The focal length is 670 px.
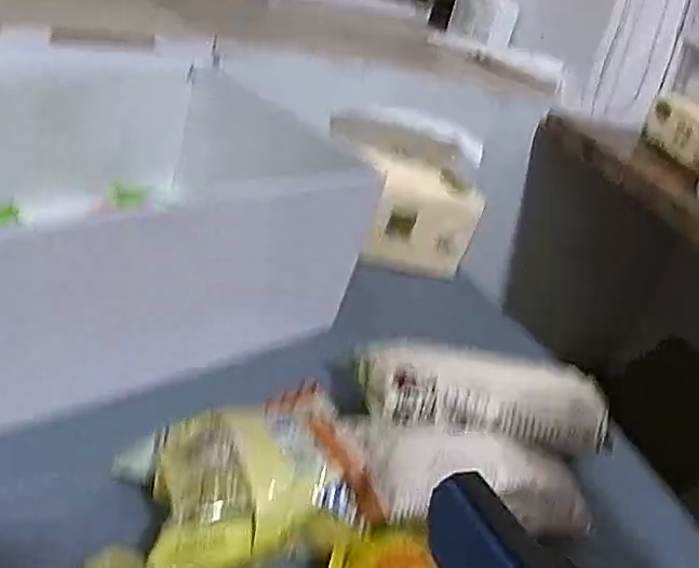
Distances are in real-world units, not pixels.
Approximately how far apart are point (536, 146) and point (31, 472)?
28.85 inches

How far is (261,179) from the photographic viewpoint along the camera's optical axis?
46.8 cm

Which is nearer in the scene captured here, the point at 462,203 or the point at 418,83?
the point at 462,203

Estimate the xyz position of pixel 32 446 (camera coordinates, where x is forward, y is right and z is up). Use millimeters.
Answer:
(287, -149, -80)

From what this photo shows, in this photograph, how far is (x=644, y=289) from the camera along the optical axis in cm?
130.3

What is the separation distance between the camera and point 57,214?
1.474ft

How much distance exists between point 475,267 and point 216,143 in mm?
504

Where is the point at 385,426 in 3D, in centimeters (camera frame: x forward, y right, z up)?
(32.2, 1.9, -6.9)

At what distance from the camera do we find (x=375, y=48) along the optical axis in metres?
0.704

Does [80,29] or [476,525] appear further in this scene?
[80,29]

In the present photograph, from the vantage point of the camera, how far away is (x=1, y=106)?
0.386 m

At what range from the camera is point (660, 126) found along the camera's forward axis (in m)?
0.831

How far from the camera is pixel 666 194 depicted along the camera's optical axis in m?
0.684

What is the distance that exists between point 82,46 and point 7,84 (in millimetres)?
94

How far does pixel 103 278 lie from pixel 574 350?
1.144m

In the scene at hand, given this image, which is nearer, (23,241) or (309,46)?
(23,241)

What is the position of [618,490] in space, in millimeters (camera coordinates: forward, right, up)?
(413, 191, -135)

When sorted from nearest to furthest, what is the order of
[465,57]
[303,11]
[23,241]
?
[23,241] < [303,11] < [465,57]

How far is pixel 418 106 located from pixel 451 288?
224mm

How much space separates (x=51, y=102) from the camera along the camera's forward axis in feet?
1.355

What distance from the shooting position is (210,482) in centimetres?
25.5

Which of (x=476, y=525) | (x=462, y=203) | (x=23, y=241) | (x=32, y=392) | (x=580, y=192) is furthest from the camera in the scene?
(x=580, y=192)

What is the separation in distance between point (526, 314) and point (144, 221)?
880mm
